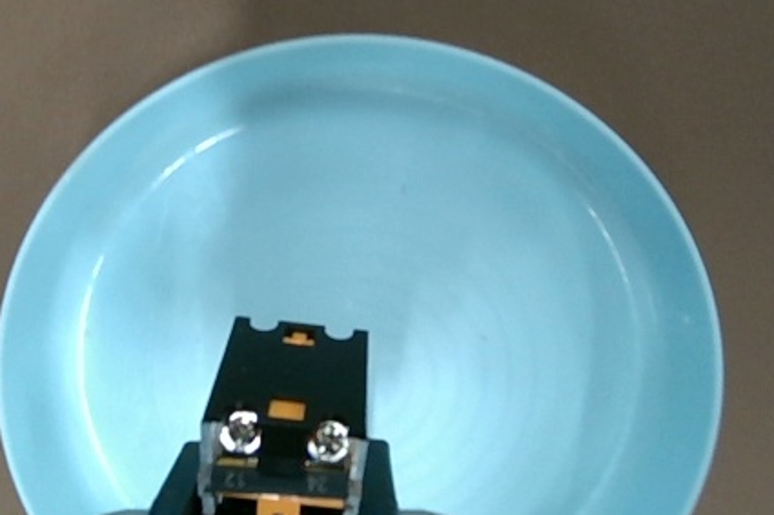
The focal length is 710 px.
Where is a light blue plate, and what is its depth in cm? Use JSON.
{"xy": [396, 186], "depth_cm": 18.3}
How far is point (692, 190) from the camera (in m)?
0.186
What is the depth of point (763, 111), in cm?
18.1
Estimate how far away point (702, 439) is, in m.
0.179
